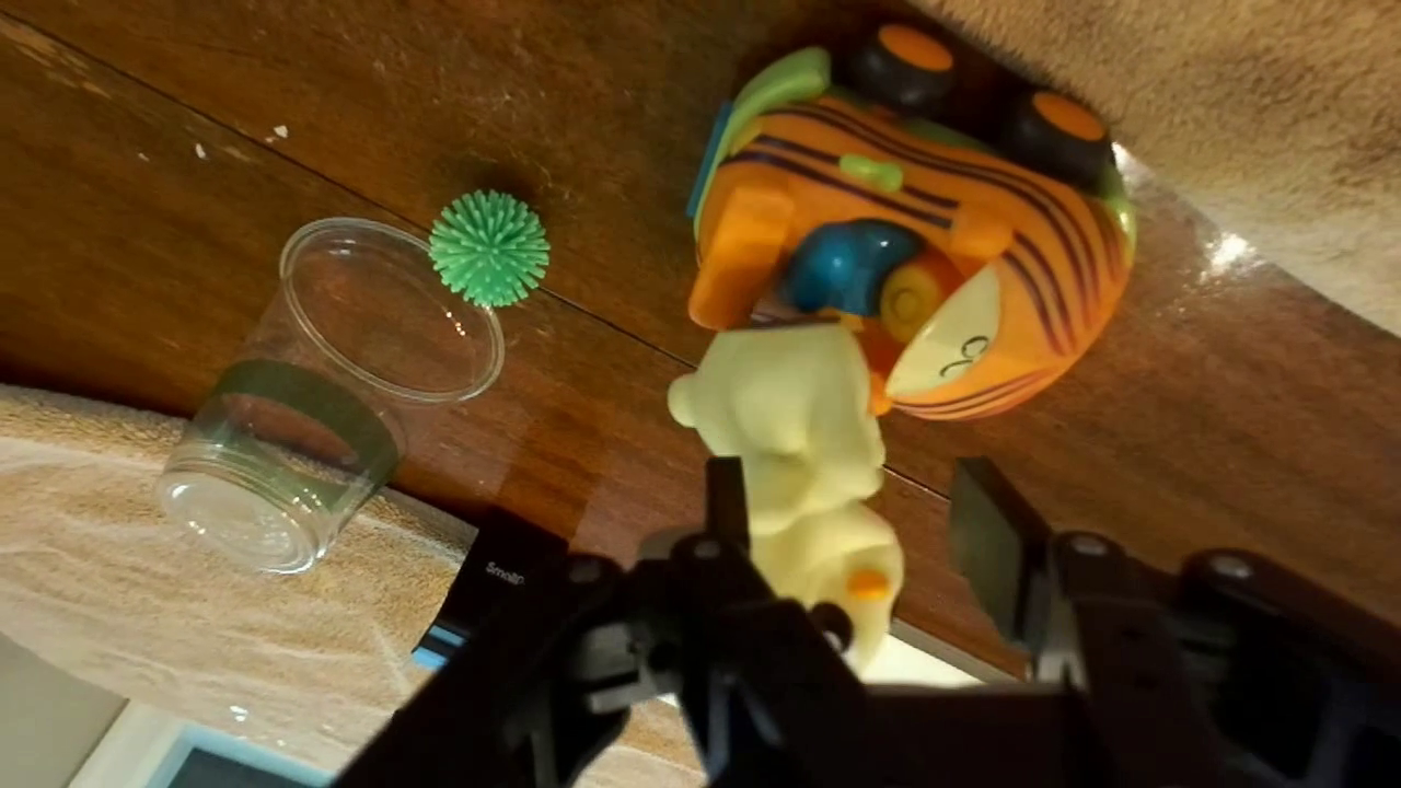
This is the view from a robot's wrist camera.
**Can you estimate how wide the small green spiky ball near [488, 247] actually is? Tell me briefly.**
Around 1.5 in, I'd say.

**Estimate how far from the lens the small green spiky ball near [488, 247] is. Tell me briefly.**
Maybe 10.3 in.

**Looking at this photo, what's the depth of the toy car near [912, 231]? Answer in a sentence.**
The toy car near [912, 231] sits about 7.9 in away.

